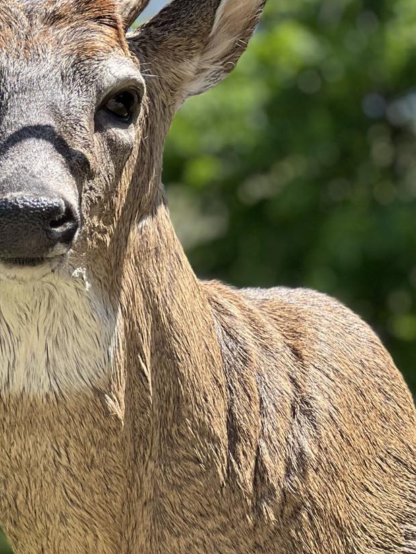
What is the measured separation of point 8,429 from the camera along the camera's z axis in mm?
2140

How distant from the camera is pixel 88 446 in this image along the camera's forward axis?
7.06ft

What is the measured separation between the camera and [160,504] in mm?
2247

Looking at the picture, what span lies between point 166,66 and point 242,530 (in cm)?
70

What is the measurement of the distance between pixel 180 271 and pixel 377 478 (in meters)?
0.48

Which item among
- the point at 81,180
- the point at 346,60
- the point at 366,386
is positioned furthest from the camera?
the point at 346,60

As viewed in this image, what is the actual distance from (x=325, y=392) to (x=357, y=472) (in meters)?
0.13

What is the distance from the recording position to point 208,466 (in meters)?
2.28

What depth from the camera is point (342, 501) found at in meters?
2.42

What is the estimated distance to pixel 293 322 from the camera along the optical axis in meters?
2.69

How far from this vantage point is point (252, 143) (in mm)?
11643

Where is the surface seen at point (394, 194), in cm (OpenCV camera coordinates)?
(137, -61, 1182)

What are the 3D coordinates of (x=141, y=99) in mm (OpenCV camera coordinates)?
(-94, -253, 2244)

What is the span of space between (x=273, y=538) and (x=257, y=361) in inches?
11.9

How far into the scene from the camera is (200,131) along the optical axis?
38.5ft

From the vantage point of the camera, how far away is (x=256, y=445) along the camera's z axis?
92.8 inches

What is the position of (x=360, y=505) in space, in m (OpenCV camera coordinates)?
(0.23, 0.35, 2.45)

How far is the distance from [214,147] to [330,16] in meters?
1.40

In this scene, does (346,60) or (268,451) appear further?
(346,60)

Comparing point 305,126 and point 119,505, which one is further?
point 305,126

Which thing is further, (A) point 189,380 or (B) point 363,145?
(B) point 363,145

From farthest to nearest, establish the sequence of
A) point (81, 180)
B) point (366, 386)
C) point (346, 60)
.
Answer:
1. point (346, 60)
2. point (366, 386)
3. point (81, 180)

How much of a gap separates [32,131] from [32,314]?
0.24m
